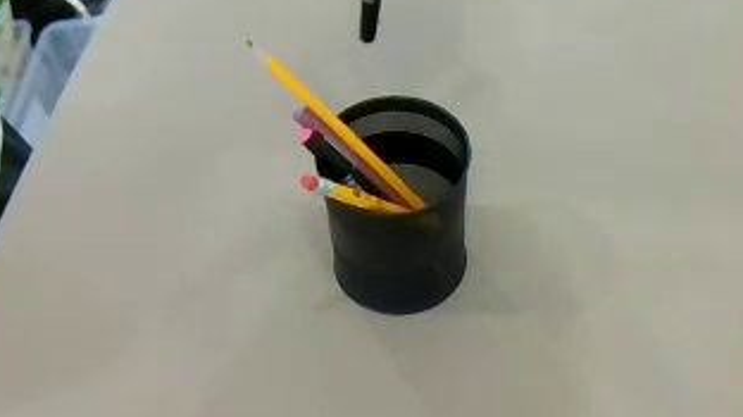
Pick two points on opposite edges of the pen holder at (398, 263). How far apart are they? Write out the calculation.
True span ≈ 12.5 cm
Edge pixels: (391, 313), (401, 99)
Span in pixels = sqrt((401 - 391)^2 + (313 - 99)^2) = 214 px
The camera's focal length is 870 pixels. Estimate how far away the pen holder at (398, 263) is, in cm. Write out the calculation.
Depth = focal length * true span / span in pixels = 870 * 12.5 / 214 = 50.8 cm
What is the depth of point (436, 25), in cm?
64.2
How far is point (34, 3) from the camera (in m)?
2.12
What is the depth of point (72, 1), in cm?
205.0
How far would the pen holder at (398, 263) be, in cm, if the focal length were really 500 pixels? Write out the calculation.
Depth = focal length * true span / span in pixels = 500 * 12.5 / 214 = 29.2 cm
